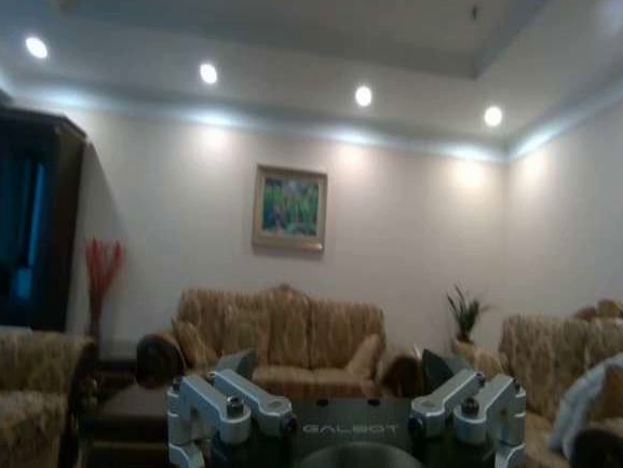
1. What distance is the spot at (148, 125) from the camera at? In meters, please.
3.811 meters, roughly.
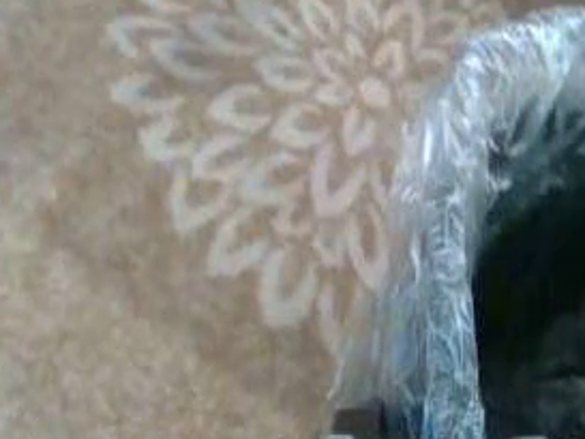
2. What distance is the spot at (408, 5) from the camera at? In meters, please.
0.709 meters, roughly.
